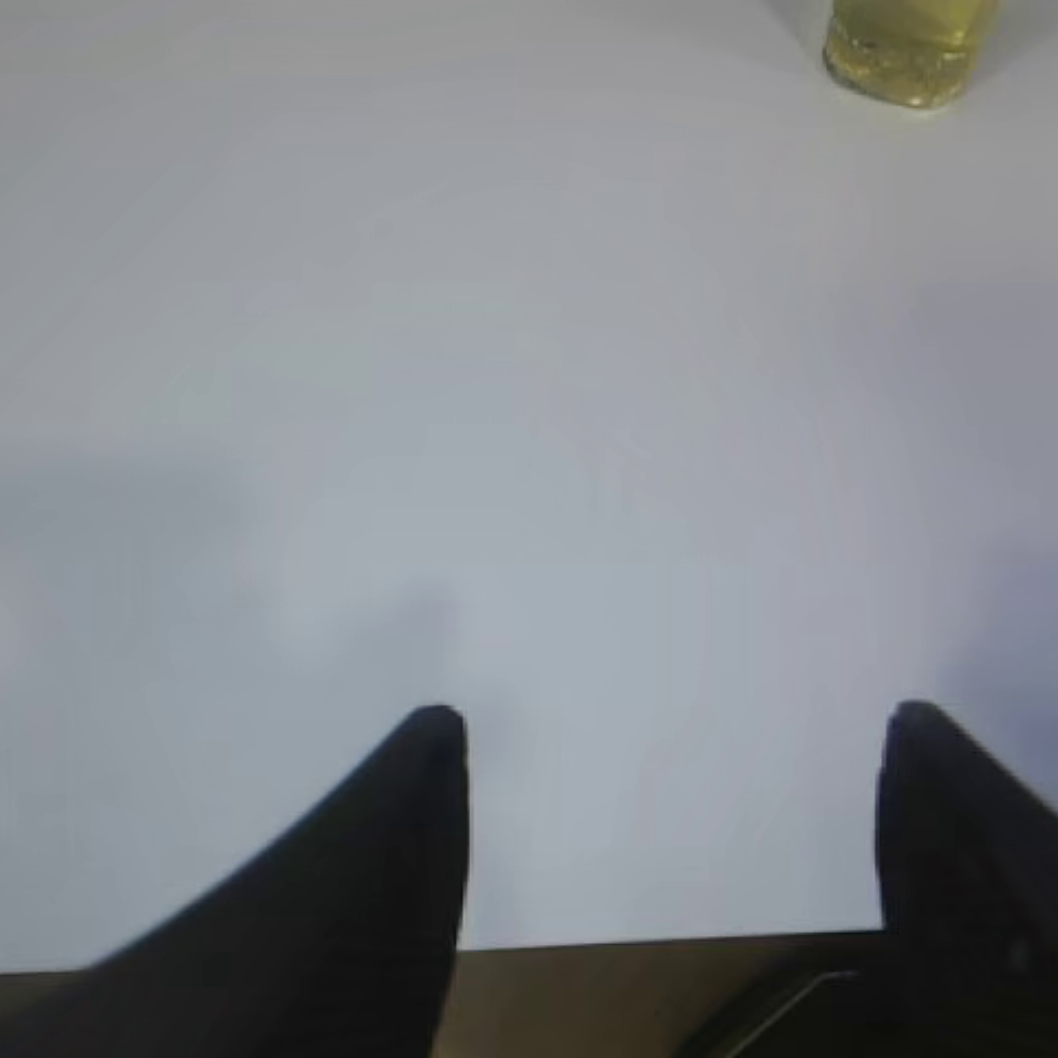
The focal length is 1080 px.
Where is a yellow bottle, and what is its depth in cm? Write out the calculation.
Pixel: (907, 54)
Endpoints: (825, 54), (975, 54)
Size in the image = 975 − 825 = 150 px
Physical size ≈ 5.6 cm
Distance = focal length × physical size ÷ size in the image = 1080 × 5.6 ÷ 150 = 40.3 cm
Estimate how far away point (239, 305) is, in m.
0.393
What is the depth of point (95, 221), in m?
0.402
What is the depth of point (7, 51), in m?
0.424
